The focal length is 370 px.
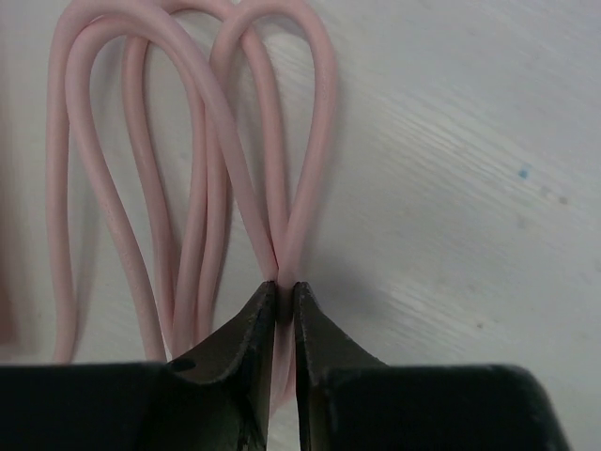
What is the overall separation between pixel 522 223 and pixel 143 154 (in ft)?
0.495

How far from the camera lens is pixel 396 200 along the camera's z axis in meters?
0.142

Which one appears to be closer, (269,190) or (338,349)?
(338,349)

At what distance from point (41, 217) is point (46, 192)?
18 mm

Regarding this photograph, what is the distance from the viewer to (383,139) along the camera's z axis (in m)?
0.138

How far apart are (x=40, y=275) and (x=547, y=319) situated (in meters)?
0.225

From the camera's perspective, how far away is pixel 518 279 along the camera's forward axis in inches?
5.66

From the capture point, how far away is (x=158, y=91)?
144 millimetres

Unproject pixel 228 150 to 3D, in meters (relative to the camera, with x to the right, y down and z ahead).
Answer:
(-0.029, -0.029, 0.138)

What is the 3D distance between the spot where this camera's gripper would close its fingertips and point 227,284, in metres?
0.029

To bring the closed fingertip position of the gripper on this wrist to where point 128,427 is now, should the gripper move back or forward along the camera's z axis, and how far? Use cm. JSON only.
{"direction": "back", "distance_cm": 10.8}

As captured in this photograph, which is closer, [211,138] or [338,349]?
[338,349]

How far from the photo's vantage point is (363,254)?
0.490 ft

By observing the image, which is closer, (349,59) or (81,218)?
(349,59)

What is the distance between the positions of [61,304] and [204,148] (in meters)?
0.099

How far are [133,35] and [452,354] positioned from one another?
0.180m

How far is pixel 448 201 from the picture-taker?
0.140 metres

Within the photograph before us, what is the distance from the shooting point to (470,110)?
0.432 feet

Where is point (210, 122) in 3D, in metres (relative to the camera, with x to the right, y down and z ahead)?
(-0.037, -0.041, 0.141)

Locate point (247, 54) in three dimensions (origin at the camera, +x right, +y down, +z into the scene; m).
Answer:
(-0.022, -0.064, 0.134)

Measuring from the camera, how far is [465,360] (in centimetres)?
15.4

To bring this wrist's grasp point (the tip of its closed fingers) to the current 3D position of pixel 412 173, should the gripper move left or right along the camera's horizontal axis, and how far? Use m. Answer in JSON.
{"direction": "right", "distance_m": 0.049}

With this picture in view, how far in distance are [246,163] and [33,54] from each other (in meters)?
0.099

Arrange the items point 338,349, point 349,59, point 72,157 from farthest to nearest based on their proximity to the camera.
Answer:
point 72,157 → point 349,59 → point 338,349

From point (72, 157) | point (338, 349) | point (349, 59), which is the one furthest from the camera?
point (72, 157)

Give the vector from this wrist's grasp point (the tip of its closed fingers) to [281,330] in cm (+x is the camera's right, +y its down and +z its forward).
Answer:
(-0.2, 1.8, 0.5)

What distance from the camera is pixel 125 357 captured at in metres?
0.175
